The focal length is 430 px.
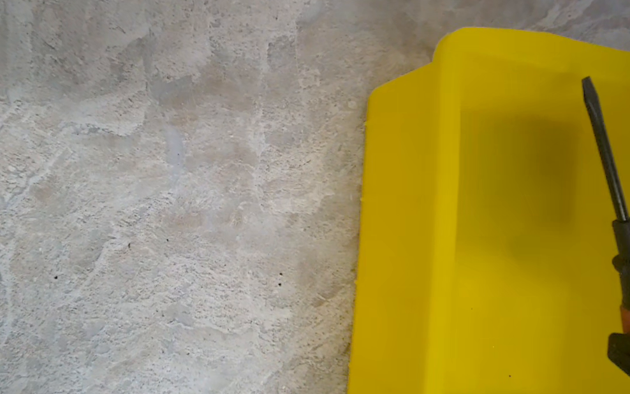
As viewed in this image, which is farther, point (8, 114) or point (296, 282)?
point (296, 282)

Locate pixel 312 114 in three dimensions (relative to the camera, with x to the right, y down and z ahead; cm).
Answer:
(-0.4, -4.6, 26.1)

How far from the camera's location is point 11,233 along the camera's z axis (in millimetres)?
189

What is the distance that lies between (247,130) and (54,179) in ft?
0.353

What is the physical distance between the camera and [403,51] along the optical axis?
28.8 cm

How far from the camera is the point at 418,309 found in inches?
8.78

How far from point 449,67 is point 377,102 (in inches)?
2.24

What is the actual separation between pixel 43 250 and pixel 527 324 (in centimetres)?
30.8

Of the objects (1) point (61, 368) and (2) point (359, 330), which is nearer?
(1) point (61, 368)

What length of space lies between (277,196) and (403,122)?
0.078m

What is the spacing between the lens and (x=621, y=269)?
24.3cm

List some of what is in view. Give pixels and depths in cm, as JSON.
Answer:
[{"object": "bare bench", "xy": [86, 119], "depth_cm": 20.4}]

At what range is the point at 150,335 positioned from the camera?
22.2 centimetres

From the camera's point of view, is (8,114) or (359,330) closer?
(8,114)

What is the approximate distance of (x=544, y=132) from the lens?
1.078 feet

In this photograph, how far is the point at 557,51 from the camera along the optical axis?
0.238 metres

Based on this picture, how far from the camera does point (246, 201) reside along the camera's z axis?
244 mm

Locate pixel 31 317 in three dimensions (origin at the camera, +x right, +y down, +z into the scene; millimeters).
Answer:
(-144, 58, 195)
